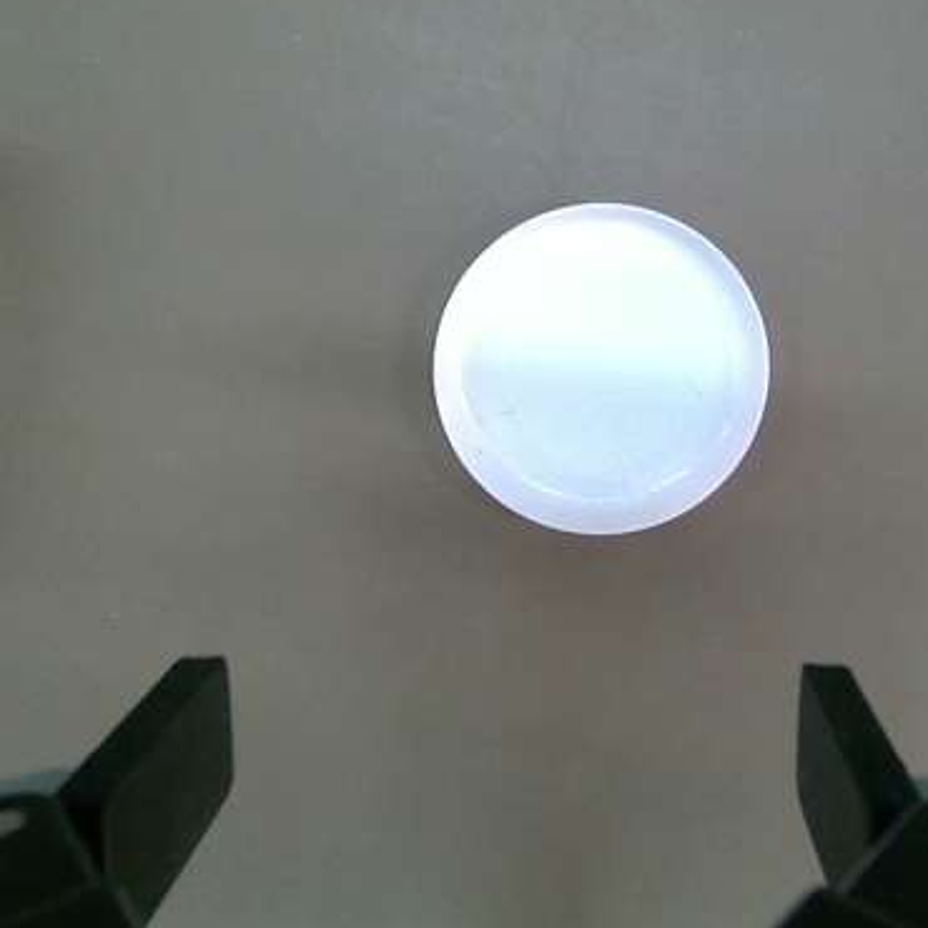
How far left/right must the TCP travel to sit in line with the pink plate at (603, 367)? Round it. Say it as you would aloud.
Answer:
right: two centimetres
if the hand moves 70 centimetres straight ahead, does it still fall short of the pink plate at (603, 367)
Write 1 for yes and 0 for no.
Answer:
0
